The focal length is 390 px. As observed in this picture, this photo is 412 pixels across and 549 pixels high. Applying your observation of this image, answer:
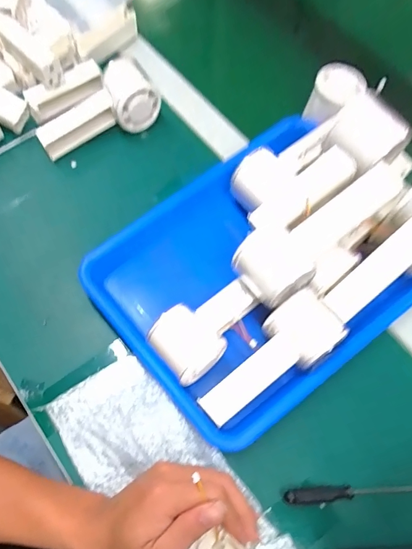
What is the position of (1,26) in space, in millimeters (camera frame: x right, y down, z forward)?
(-279, -318, 568)

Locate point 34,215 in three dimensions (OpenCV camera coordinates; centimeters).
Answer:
(-21.6, -6.7, 48.9)

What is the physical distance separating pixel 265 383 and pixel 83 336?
194 mm

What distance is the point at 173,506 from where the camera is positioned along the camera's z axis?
257 mm

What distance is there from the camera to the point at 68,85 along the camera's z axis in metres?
0.54

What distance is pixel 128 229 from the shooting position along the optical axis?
1.452 feet

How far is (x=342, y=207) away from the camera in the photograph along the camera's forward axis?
39.0 centimetres

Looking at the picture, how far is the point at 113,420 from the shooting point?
360mm

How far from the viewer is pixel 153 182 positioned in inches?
20.09

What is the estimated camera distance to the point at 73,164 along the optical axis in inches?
20.03

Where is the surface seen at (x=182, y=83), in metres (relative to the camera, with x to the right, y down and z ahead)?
(-0.041, -0.253, 0.611)

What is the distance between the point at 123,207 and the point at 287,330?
0.25m

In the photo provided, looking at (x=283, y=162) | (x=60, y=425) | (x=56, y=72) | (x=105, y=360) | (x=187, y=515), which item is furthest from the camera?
(x=56, y=72)

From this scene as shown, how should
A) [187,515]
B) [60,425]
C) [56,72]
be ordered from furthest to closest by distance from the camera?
[56,72] > [60,425] > [187,515]

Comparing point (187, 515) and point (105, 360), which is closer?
point (187, 515)

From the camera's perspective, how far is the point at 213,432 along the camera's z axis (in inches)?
13.78

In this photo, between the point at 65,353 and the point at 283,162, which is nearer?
the point at 65,353

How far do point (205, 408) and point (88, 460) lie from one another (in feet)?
0.41

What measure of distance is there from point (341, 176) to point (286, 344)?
0.17 metres

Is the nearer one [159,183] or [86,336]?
[86,336]

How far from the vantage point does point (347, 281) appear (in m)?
0.39

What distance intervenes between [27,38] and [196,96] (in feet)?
0.82

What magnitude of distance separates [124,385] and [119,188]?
249 millimetres
